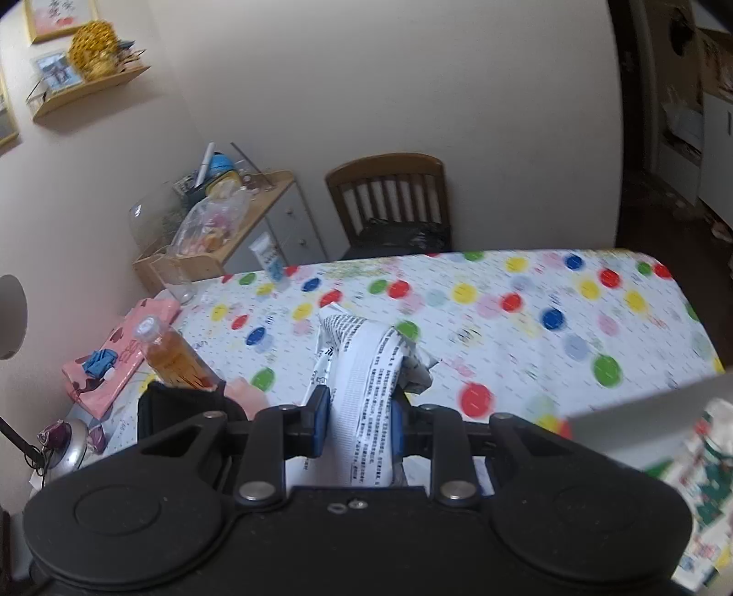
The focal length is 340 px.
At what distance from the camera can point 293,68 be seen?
94.2 cm

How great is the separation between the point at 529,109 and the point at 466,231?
54.4 cm

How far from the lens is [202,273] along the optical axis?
829 mm

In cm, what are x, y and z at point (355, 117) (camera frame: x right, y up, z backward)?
(-1.7, 67.6, -104.5)

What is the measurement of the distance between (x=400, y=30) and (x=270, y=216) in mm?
762

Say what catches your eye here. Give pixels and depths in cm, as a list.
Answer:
- crinkly white printed packet (367, 366): 12.8 cm

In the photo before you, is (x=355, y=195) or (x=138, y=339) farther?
(x=355, y=195)

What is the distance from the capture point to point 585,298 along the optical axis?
1.455 feet

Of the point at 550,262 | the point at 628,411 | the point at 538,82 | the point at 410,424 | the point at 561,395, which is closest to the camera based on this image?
the point at 410,424

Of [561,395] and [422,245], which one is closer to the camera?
[561,395]

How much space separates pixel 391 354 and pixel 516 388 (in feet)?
1.039

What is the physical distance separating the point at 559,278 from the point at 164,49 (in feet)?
5.028

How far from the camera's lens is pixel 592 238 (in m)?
1.139

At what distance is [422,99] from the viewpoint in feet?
3.147

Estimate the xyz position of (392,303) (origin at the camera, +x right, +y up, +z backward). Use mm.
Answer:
(54, 16, -560)

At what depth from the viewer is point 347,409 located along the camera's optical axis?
0.396 feet

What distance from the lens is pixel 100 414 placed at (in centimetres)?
54.0

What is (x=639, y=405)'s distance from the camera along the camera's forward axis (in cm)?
21.6
